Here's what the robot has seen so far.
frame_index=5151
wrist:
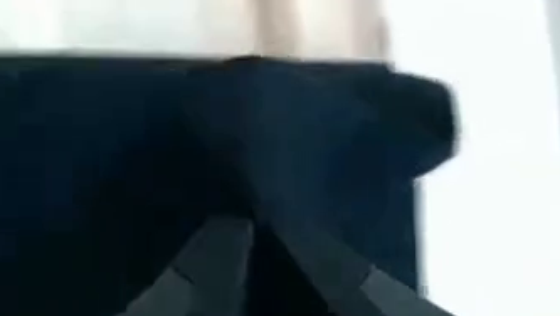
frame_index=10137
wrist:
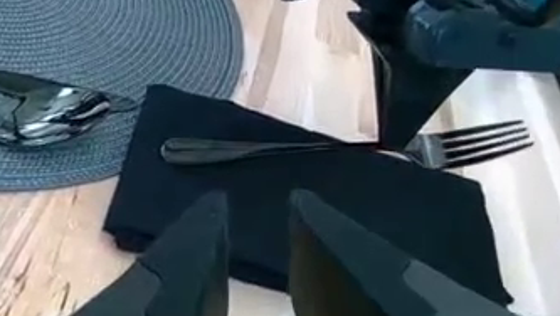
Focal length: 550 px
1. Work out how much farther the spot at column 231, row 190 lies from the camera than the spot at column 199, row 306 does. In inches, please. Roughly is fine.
10 inches
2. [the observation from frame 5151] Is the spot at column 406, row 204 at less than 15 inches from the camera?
yes
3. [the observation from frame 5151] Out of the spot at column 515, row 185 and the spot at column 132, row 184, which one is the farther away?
the spot at column 515, row 185
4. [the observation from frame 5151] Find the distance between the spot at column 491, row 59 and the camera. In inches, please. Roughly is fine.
10 inches
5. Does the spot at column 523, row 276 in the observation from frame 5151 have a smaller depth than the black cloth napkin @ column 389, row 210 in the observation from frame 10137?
yes
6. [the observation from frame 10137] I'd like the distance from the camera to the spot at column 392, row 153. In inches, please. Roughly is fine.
16 inches
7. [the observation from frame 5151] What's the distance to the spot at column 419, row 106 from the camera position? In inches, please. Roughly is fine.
7 inches
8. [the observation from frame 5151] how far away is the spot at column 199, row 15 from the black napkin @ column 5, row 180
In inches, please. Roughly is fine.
3 inches
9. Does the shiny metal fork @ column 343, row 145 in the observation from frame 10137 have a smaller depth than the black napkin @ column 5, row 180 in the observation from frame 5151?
no
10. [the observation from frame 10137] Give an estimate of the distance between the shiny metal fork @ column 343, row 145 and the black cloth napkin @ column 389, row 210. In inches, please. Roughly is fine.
2 inches
